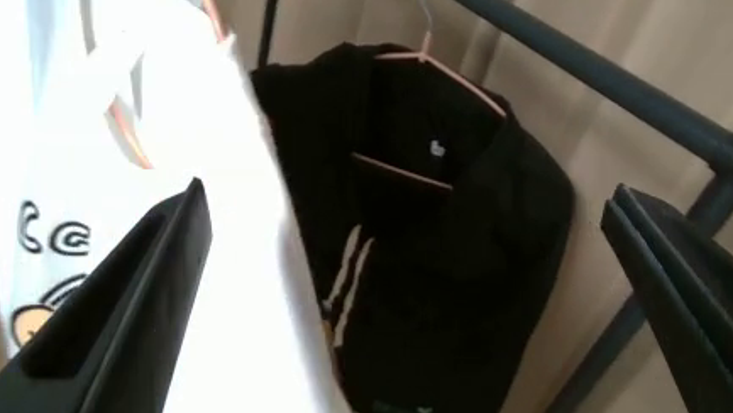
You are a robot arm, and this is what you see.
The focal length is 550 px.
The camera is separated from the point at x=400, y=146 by 24.8 inches.
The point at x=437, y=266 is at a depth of 27.8 inches.
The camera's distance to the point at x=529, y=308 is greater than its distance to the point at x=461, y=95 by 3.7 inches.
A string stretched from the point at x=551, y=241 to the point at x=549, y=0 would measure 10.7 inches.
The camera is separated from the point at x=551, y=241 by 25.2 inches.
